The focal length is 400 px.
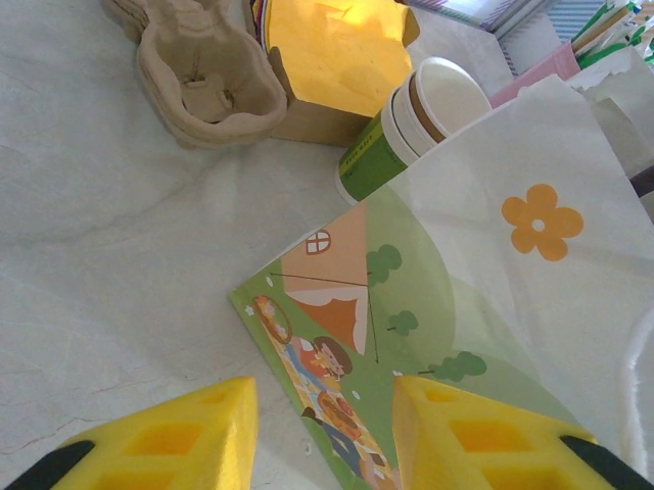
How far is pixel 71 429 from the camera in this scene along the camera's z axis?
0.240m

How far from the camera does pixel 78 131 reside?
302mm

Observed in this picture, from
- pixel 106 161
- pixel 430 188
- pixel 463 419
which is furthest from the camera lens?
pixel 106 161

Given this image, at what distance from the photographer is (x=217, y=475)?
0.203 feet

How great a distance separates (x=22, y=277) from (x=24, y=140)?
0.100 meters

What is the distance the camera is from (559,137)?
0.404 feet

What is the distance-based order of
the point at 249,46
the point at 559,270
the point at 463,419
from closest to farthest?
the point at 463,419 → the point at 559,270 → the point at 249,46

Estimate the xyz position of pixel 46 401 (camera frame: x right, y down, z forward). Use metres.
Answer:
(-0.165, 0.093, 0.238)

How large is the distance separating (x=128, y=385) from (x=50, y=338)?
0.056m

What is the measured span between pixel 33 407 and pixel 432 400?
25.6 centimetres

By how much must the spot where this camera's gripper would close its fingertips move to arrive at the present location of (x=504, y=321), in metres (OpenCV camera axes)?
(0.067, -0.007, 0.056)

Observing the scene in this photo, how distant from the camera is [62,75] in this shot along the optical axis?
1.018 feet

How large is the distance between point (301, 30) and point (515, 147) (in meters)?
0.353

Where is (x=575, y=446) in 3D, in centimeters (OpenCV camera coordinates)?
(3.9, 3.0, 6.0)

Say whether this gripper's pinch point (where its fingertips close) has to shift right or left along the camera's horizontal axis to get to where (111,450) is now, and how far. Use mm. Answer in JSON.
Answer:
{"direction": "left", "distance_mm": 33}

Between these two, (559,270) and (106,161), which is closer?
(559,270)

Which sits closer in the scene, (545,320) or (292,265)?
(545,320)

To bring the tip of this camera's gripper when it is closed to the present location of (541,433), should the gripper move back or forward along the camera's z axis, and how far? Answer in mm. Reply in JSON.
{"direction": "back", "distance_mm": 29}

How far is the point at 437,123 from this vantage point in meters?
0.297

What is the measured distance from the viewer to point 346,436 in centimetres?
27.4

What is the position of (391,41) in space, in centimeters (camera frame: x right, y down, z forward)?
(8.9, -26.0, 50.5)

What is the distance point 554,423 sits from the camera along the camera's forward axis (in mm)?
67

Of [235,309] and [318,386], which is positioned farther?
[235,309]

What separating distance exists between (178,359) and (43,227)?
128 mm

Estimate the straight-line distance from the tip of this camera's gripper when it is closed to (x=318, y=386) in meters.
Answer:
0.189

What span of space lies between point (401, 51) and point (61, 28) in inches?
14.46

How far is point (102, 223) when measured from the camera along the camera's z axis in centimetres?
28.8
